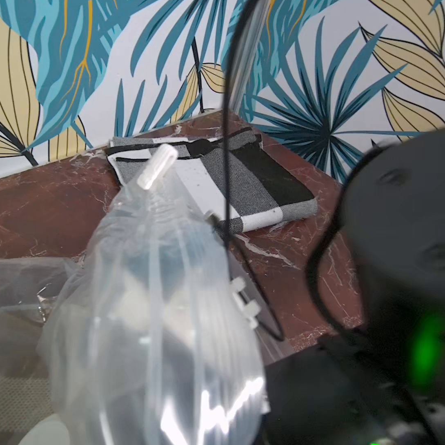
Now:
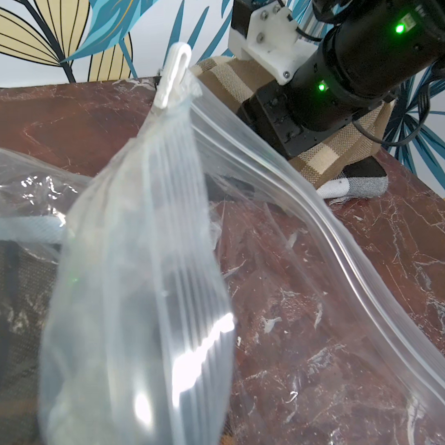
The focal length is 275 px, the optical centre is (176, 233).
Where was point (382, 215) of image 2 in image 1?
[317, 231]
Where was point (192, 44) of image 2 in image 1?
[136, 113]
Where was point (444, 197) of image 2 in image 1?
hidden
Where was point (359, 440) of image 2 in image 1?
hidden
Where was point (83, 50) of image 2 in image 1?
[40, 138]
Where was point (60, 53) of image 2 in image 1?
[20, 145]
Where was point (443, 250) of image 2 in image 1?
hidden
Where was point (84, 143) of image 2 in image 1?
[48, 222]
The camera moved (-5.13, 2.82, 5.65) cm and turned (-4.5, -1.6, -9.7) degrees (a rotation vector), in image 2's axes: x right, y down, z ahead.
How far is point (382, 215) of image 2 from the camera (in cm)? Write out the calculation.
In image 1: (317, 231)
Lens distortion: small
Corrected for the turn = (317, 231) rotated by (4.5, 1.6, 9.7) degrees = (327, 234)
Shift in x = 327 - 382 = -55 px
Pixels from centre = 327 - 176 = 151 px
Depth = (focal length * move right - pixels from centre * move ahead) / shift = (275 * (-5.13) - 151 * 5.65) / (-55) = (-1410.75 - 853.15) / (-55) = -2263.9 / (-55) = 41.2 cm
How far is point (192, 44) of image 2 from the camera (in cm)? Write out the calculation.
In image 1: (136, 113)
Lens distortion: small, but non-square pixels can throw off triangulation
Estimated depth: about 50.2 cm
